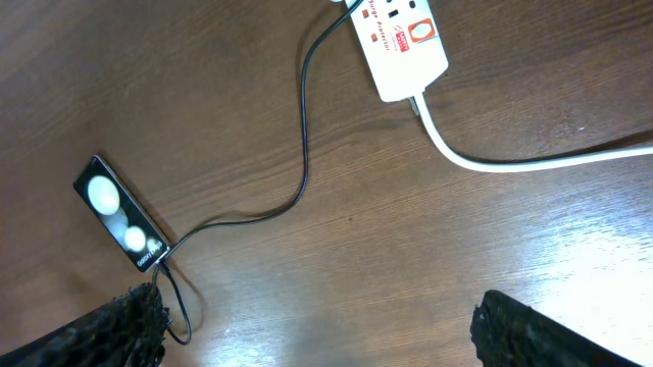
The camera sees pixel (425,222) at a depth of 349 millimeters.
Pixel (465,46) has a depth from the camera of 305 millimeters.
The difference in camera distance, pixel (277,264) minus pixel (513,289), is 70 millimeters.
Depth-wise, pixel (189,21) exceeds pixel (617,283) by 64 millimeters.
From the lens, pixel (81,109) is about 445 millimeters away.
A straight line from pixel (277,264) to pixel (513,289) would be 263 millimeters long.
